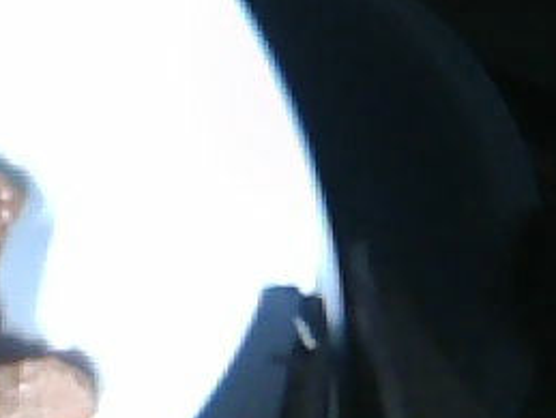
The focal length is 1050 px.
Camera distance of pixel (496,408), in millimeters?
Around 187 mm
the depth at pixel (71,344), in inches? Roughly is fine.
Around 6 in
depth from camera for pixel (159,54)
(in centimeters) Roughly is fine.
Around 13 cm
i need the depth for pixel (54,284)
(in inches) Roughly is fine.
Around 6 in
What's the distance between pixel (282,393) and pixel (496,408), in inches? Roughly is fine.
Around 4 in
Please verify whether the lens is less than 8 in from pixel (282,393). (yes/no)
Yes
